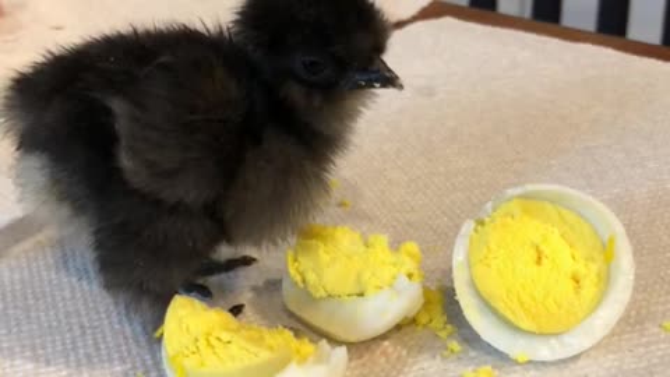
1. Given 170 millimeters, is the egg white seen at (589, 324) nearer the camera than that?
no
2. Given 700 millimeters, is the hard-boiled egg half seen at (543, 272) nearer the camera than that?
yes
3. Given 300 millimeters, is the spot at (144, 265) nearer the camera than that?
no
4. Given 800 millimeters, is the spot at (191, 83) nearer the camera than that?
yes
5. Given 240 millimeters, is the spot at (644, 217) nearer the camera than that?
no
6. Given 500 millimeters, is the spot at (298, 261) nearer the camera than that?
yes
